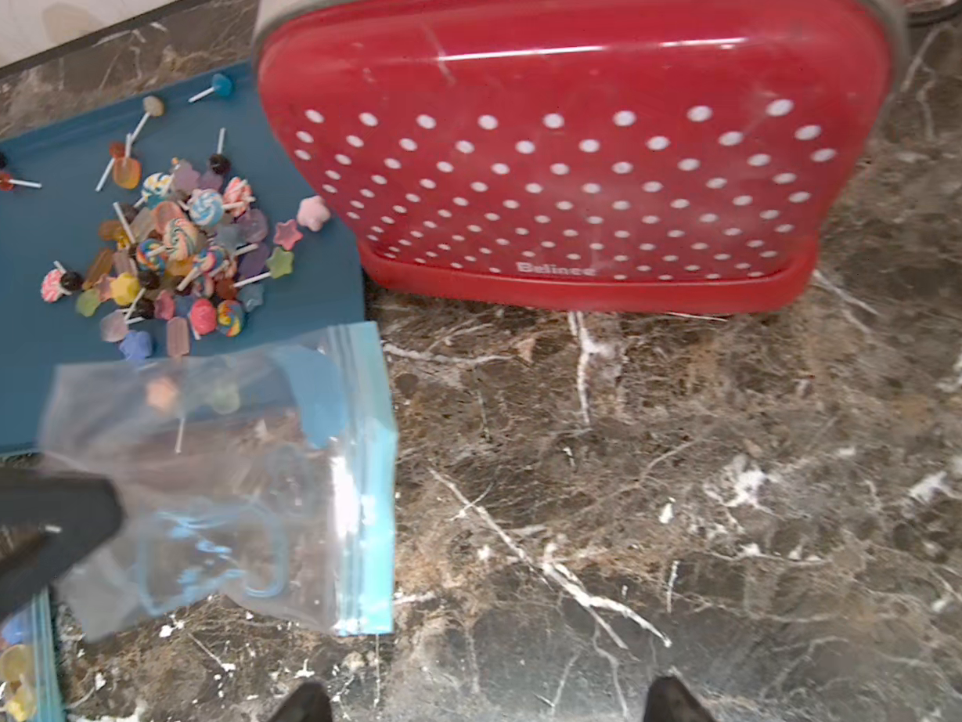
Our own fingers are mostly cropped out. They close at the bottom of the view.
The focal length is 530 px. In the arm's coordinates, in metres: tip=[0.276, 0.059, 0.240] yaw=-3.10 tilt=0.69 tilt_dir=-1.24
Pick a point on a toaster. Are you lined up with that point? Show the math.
Toaster: pixel (575, 126)
Spot straight below the gripper: (576, 577)
Gap right in the image ≈ 0.016 m
Gap up in the image ≈ 0.158 m
Image right, in the arm's axes = (cos(yaw), sin(yaw)) = (cos(-3.10), sin(-3.10)) = (-0.999, -0.042)
Image up, in the arm's axes = (-sin(yaw), cos(yaw)) = (0.042, -0.999)
Move = gap right × image right + gap up × image up = 0.016 × (-0.999, -0.042) + 0.158 × (0.042, -0.999) = (-0.009, -0.159) m
Target = tip + move = (0.276, 0.059) + (-0.009, -0.159) = (0.267, -0.100) m
Length of the move = √((-0.009)² + (-0.159)²) = 0.159 m
Lined up (within 0.02 m)? 0.159 ≥ 0.02, so no
